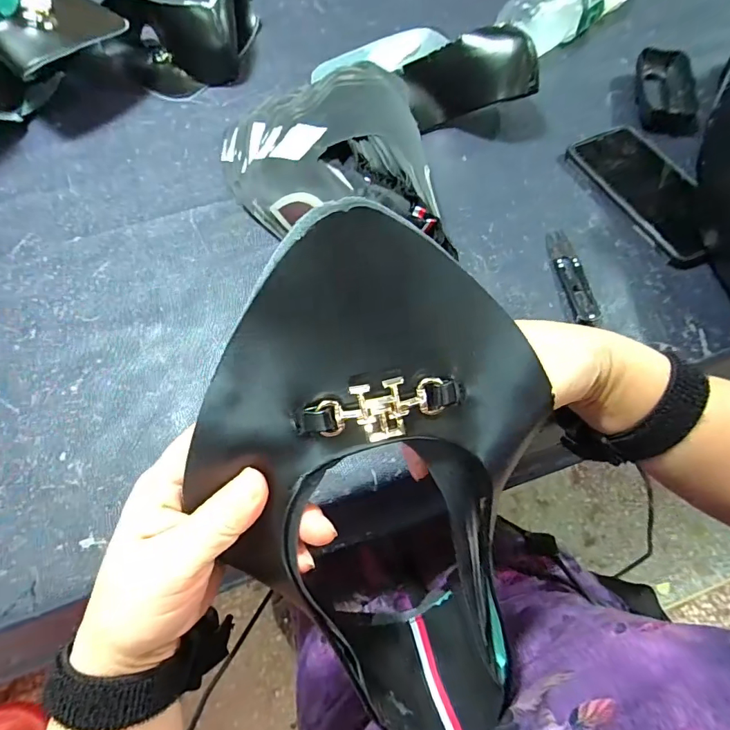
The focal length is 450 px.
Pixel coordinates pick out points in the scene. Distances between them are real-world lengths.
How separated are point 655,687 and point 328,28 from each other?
2.283 ft

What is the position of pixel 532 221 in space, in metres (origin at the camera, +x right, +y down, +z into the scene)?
(0.156, -0.133, 0.423)

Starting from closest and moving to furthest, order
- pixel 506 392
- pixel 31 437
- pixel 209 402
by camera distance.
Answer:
1. pixel 209 402
2. pixel 506 392
3. pixel 31 437

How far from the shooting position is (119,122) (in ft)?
1.592

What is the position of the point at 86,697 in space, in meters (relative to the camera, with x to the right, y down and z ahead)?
(-0.113, 0.135, 0.184)

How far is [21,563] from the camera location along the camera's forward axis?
0.300 metres

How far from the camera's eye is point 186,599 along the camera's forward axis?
0.180 metres

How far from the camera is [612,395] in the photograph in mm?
245

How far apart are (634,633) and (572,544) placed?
2.654ft

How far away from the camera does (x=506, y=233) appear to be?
417mm

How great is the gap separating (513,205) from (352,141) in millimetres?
163

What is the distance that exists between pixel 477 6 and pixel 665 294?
46.1 cm

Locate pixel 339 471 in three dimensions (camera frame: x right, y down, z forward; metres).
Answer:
(-0.018, 0.075, 0.323)

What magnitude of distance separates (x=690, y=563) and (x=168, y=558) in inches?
44.00

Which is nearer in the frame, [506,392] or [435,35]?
[506,392]

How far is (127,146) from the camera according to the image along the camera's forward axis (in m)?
0.470

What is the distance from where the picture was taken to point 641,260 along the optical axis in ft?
1.310

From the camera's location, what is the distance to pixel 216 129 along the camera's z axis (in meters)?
0.487

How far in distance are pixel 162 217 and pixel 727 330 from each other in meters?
0.501

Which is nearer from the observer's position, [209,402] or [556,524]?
[209,402]

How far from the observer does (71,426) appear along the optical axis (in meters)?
0.340

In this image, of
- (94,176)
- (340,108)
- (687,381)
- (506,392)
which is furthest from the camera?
(94,176)

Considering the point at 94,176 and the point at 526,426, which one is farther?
the point at 94,176
